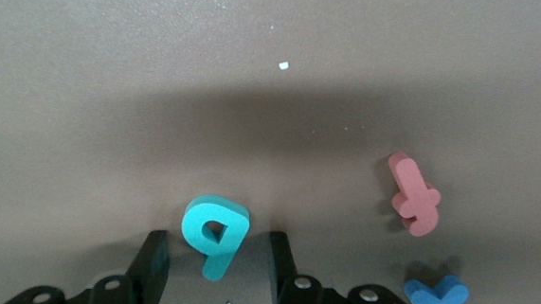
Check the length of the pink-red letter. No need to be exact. Around 3 cm.
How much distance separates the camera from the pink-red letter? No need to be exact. Around 14 cm.
